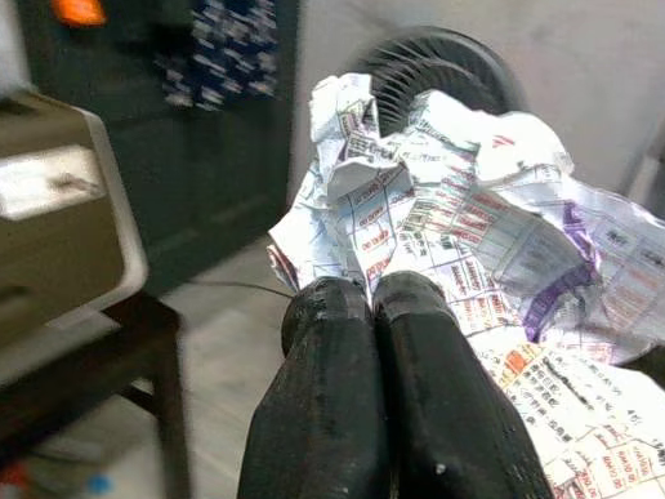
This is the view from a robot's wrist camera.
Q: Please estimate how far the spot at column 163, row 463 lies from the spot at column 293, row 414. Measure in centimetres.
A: Around 89.4cm.
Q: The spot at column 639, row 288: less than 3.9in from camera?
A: Nope.
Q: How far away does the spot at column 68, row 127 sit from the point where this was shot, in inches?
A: Around 20.6in.
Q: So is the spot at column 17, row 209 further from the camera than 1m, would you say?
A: Nope.
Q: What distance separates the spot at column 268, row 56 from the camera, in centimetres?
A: Around 132.2cm.
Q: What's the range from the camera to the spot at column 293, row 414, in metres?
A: Around 0.062m.
